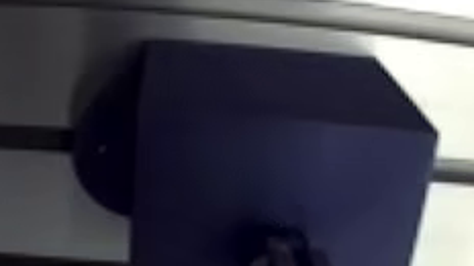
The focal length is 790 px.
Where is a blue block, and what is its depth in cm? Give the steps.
Pixel: (285, 136)
Edges: (134, 200), (419, 216)
Apparent size = sqrt((419 - 134)^2 + (216 - 200)^2) = 285 px
Actual size ≈ 7.2 cm
Depth = focal length * actual size / apparent size = 790 * 7.2 / 285 = 20.0 cm
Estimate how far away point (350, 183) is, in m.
0.189
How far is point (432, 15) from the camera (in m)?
0.240
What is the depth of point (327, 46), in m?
0.245
